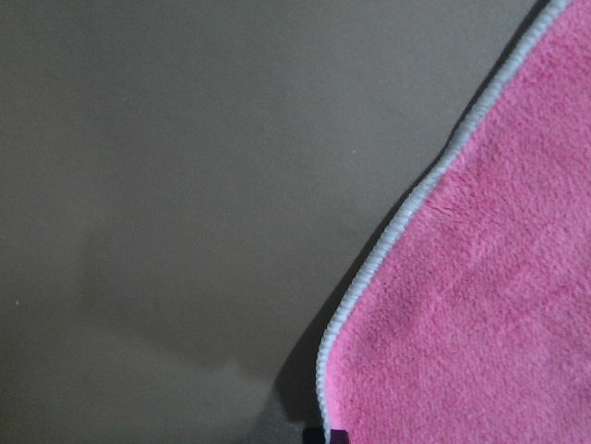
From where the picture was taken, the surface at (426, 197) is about 16.9 cm away.
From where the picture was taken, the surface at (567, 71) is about 16.9 cm away.
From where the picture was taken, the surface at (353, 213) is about 17.1 cm away.
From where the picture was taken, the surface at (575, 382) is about 17.6 cm away.
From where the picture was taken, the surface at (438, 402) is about 17.5 cm away.
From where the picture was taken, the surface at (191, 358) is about 17.0 cm away.
